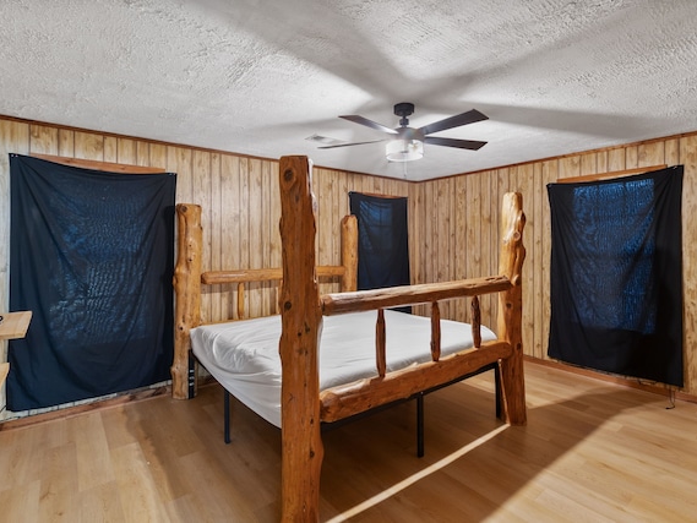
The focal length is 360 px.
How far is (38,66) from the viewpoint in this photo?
6.69 ft

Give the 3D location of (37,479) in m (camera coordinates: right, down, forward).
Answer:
(-1.84, 1.29, 2.17)

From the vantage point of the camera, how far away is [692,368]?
320 cm

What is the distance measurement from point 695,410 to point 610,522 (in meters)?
2.03

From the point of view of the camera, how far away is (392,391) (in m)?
2.07

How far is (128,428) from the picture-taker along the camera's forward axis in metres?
2.80

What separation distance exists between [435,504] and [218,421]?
1.77m

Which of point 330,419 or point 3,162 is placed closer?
point 330,419

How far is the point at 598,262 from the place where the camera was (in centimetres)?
365

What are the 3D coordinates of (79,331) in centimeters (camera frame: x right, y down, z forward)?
(-221, 57, 301)

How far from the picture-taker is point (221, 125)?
9.85 feet

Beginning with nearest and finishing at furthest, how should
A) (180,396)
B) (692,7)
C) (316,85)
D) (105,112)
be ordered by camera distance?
(692,7)
(316,85)
(105,112)
(180,396)

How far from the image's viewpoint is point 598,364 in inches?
145

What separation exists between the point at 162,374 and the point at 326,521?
2.26 m

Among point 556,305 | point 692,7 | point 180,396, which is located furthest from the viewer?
point 556,305

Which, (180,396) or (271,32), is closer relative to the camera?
(271,32)

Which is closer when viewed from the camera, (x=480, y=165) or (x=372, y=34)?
(x=372, y=34)

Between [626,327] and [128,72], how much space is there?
452 cm

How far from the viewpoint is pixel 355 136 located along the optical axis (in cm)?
324

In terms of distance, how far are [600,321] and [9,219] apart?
5.27 m

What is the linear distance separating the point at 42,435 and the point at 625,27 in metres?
4.36

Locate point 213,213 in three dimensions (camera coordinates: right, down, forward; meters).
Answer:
(-1.38, -0.49, 3.73)

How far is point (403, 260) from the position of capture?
5.31m
